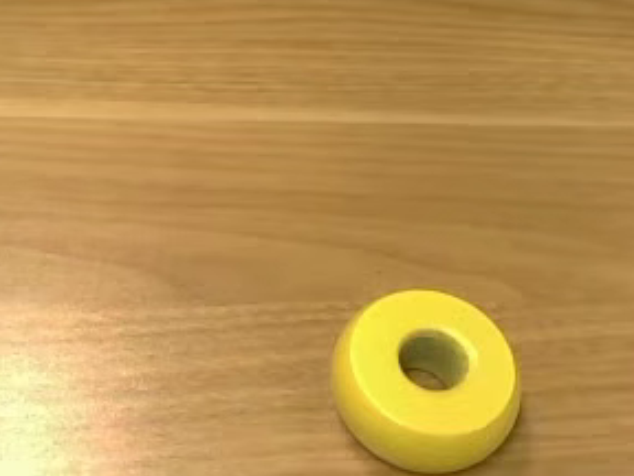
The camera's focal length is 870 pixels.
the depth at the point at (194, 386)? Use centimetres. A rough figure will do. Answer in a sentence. The camera is separated from the point at (194, 386) by 24 centimetres.
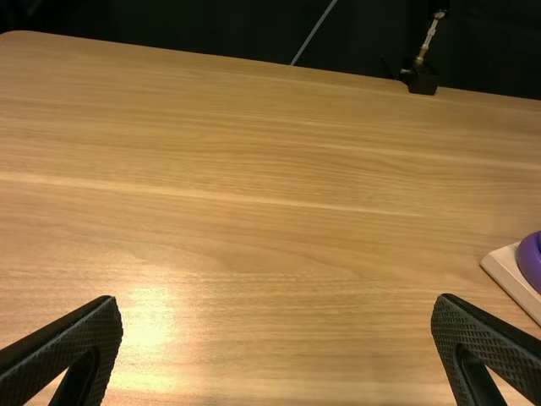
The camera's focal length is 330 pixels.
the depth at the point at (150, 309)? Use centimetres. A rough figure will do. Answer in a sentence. The camera is separated from the point at (150, 309) by 22 centimetres.
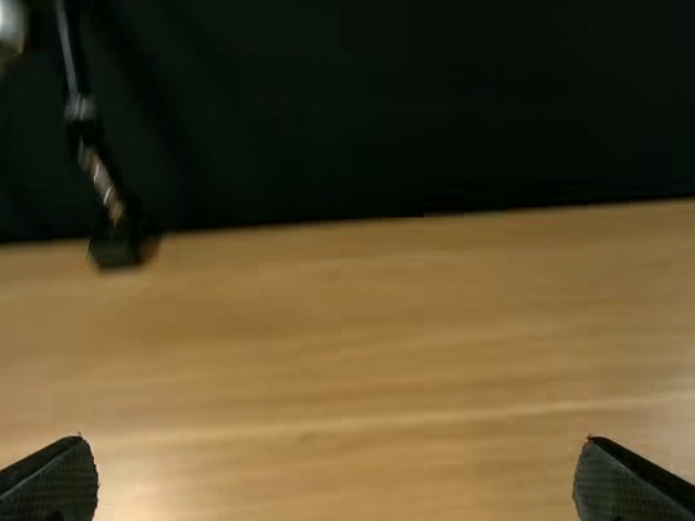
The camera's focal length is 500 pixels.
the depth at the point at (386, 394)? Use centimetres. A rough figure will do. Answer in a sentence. The camera is separated from the point at (386, 394) by 41 centimetres.
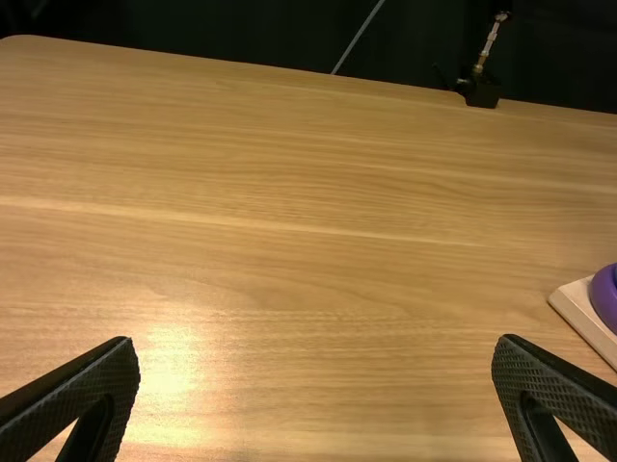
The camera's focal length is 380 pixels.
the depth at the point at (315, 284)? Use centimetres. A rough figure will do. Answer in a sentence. The camera is separated from the point at (315, 284) by 27 centimetres.
